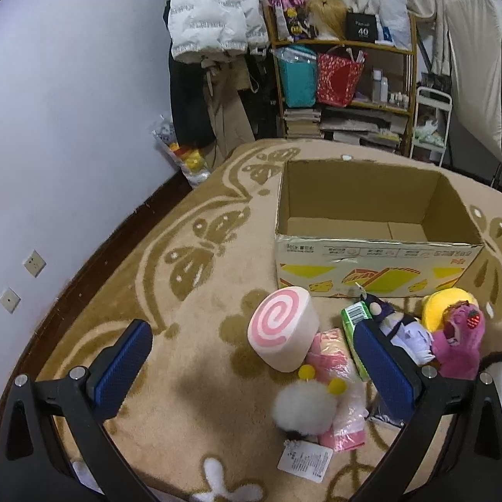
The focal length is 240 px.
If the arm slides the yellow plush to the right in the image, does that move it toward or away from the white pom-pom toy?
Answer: away from
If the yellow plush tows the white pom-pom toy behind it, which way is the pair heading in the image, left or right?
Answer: right
